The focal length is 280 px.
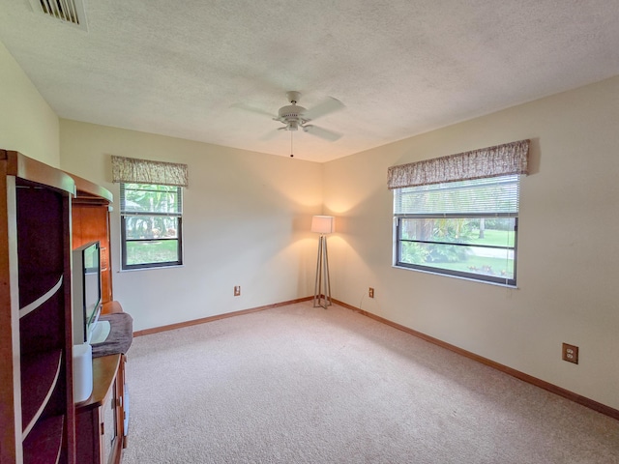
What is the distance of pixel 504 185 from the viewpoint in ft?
8.36

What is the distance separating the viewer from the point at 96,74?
1957 mm

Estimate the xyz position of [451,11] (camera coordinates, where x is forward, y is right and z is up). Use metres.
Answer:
(1.35, 0.69, 1.07)

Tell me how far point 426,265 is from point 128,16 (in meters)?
3.31

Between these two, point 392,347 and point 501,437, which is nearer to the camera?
point 501,437

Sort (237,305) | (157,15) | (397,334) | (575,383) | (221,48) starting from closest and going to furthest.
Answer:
(157,15) → (221,48) → (575,383) → (397,334) → (237,305)

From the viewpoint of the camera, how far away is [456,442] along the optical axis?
1.73 metres

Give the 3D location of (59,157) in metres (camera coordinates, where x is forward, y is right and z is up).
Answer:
(2.76, -2.47, 0.74)

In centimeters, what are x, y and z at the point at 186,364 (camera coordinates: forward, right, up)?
(261, -115, -124)

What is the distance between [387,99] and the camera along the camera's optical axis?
90.2 inches

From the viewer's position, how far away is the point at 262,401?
2102 mm

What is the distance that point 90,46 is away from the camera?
65.0 inches

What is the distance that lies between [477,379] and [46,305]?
2.91m

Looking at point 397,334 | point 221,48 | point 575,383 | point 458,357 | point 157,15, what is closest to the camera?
point 157,15

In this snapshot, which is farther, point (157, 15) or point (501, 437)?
point (501, 437)

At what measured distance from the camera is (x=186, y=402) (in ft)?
6.82

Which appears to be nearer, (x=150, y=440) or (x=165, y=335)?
(x=150, y=440)

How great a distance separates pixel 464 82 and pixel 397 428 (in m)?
2.45

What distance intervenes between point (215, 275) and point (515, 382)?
132 inches

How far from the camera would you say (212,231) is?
367 centimetres

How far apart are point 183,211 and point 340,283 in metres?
2.51

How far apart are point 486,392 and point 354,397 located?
3.46ft

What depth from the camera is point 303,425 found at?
1.86m
